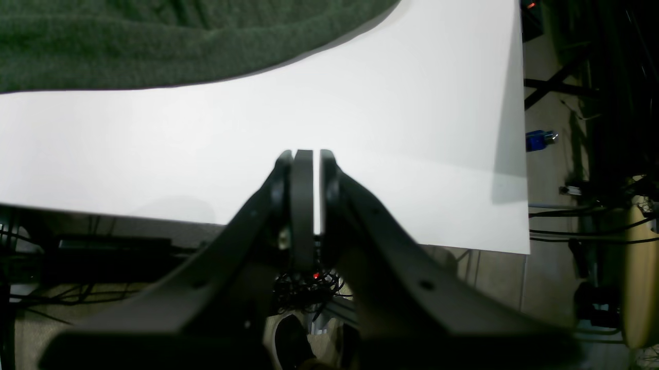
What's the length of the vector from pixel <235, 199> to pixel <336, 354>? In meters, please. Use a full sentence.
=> Between pixel <235, 199> and pixel <336, 354>, the distance is 1.064m.
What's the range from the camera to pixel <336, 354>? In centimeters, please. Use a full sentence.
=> Relative to the camera, pixel <336, 354> sits at a depth of 102.7cm.
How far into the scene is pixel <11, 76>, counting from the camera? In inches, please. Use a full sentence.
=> The camera is separated from pixel <11, 76> by 4.6in.
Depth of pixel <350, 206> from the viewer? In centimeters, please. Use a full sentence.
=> Pixel <350, 206> has a depth from the camera of 8.6cm.
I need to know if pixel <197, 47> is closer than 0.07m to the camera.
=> No.
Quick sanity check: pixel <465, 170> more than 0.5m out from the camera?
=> No.
